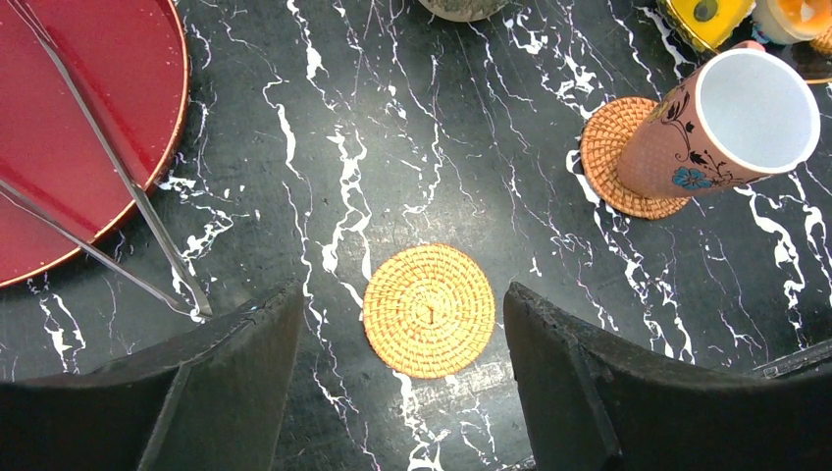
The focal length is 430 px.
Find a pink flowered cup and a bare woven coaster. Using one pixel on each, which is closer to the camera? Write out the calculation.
Pink flowered cup: pixel (729, 132), depth ≈ 28.3 cm
Bare woven coaster: pixel (429, 296), depth ≈ 31.8 cm
Depths: 28.3 < 31.8
Answer: pink flowered cup
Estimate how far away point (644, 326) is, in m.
0.336
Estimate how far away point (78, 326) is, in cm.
29.2
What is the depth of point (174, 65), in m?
0.326
